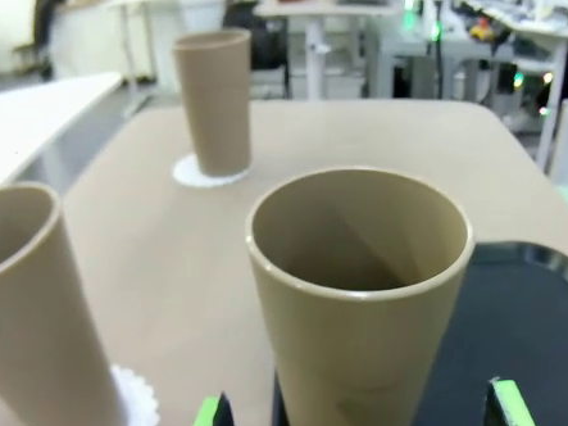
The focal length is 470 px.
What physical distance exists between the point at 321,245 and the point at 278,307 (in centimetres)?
7.1

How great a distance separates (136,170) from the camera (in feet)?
1.912

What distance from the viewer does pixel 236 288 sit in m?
0.385

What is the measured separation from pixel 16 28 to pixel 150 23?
201.8 centimetres

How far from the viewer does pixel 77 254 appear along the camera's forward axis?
439 millimetres

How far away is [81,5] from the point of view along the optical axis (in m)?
3.418

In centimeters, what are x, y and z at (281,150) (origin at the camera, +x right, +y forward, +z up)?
(-0.4, 59.6, 8.0)

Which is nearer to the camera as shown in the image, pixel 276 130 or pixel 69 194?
pixel 69 194

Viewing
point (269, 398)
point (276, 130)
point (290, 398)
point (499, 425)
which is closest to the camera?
point (499, 425)

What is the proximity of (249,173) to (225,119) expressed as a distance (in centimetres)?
7.9

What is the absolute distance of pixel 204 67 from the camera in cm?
45.4

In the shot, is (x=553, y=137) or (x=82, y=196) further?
(x=553, y=137)

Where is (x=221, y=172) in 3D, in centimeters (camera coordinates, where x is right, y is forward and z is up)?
(-7.3, 54.0, 4.7)

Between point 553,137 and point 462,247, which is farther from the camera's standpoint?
point 553,137

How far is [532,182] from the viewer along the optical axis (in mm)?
497

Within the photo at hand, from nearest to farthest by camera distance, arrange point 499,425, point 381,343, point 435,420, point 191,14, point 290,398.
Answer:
point 499,425 → point 381,343 → point 290,398 → point 435,420 → point 191,14

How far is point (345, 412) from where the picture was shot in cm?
18.0

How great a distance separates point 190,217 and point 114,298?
0.420 ft

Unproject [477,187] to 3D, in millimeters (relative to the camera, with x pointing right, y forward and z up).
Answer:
(217, 495, 30)

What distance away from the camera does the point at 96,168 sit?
0.600m

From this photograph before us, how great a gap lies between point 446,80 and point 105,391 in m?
1.995

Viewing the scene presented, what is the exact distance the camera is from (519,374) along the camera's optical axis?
0.929 feet

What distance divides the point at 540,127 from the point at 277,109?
7.333ft
